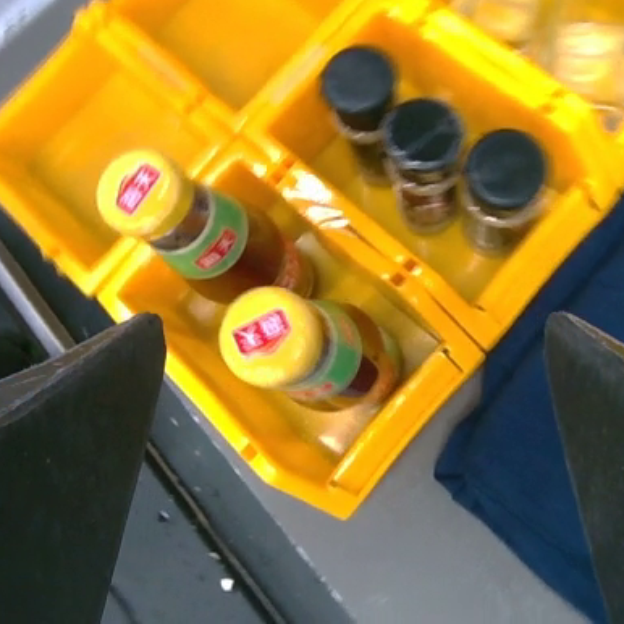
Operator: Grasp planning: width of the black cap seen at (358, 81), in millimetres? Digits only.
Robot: 37
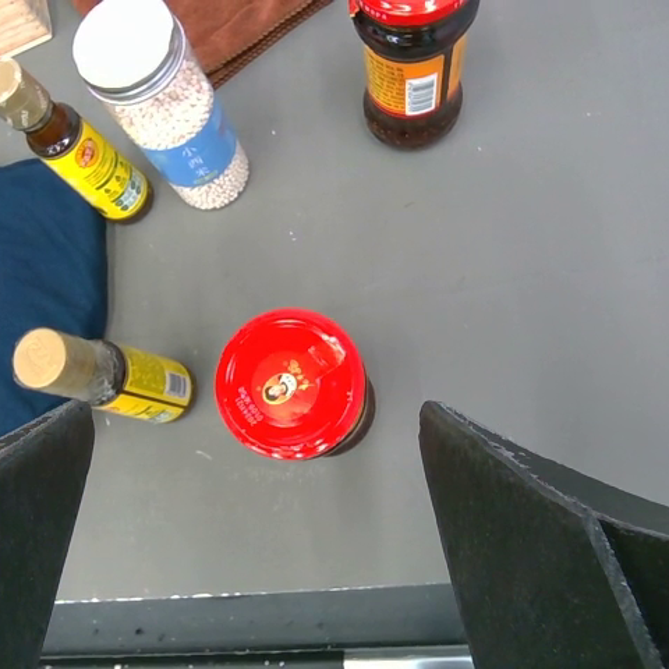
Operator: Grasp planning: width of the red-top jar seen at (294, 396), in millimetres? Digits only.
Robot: 66
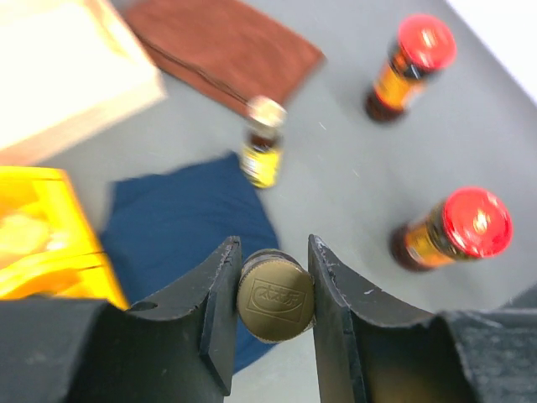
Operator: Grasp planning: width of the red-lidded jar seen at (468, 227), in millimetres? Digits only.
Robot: 62
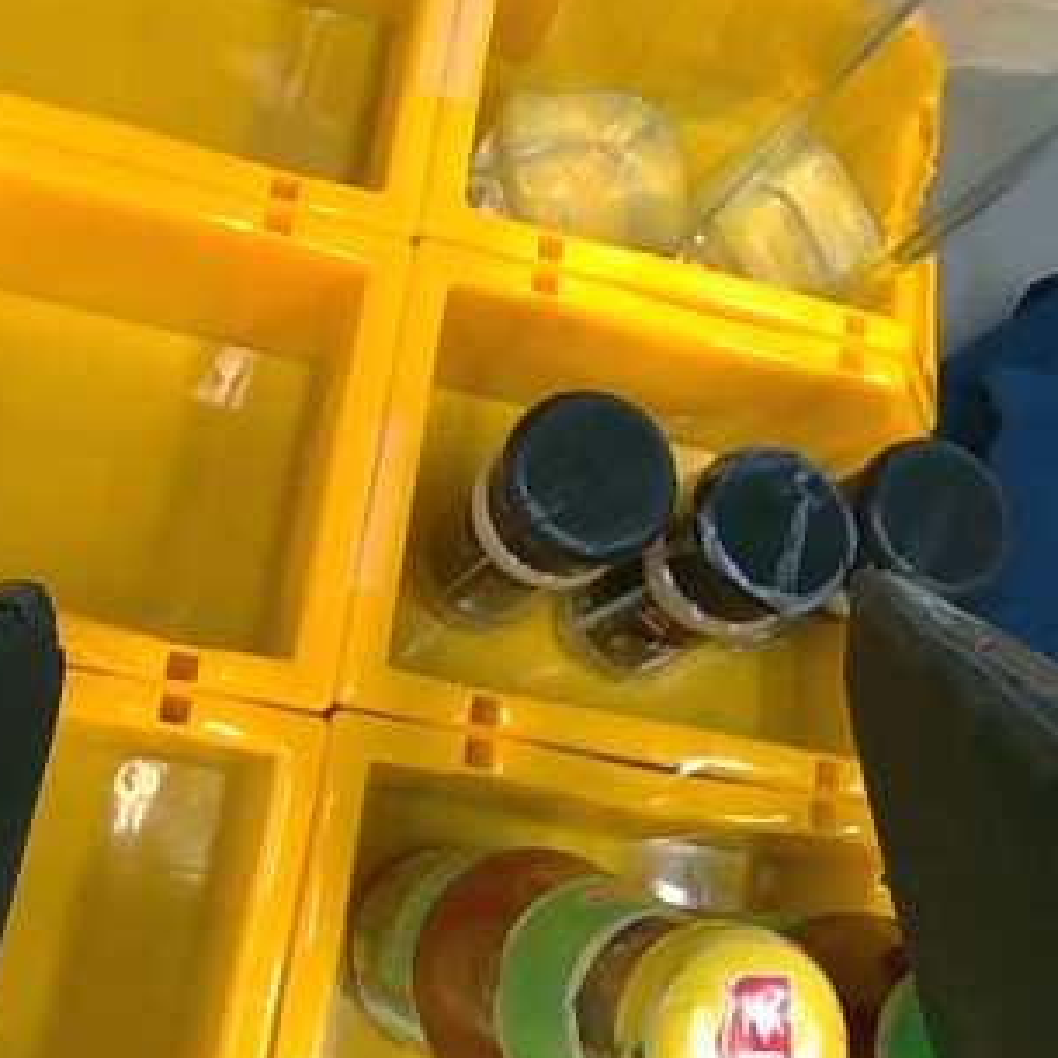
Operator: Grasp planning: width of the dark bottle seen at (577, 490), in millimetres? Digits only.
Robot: 36
